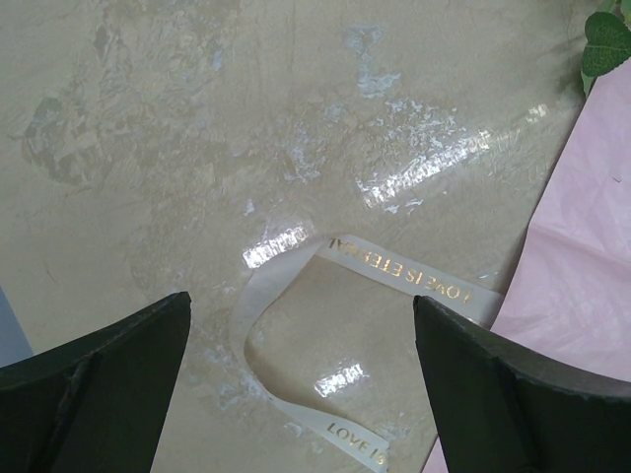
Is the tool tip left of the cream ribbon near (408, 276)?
yes
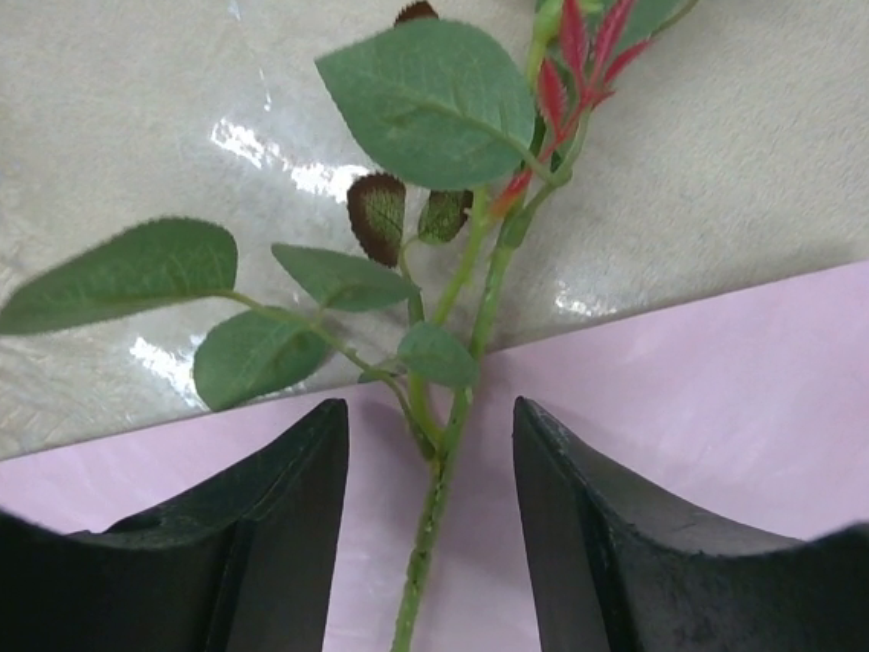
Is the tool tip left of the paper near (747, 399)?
yes
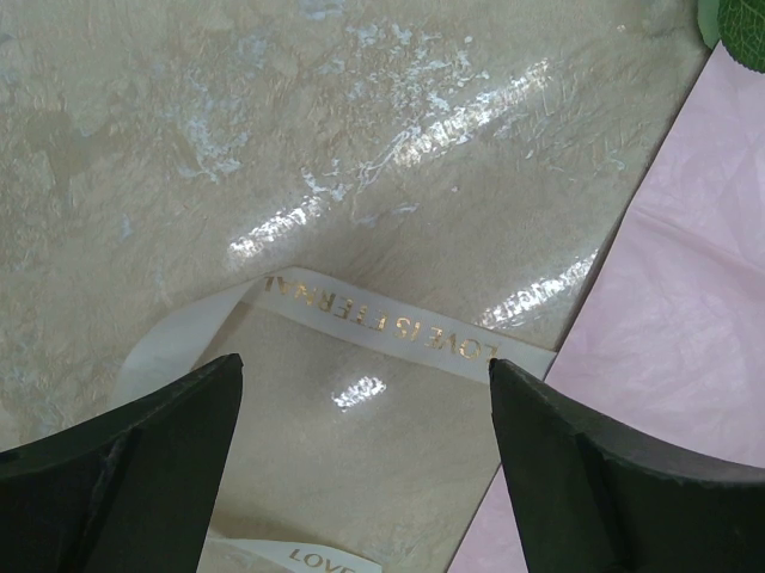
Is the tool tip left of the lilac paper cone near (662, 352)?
yes
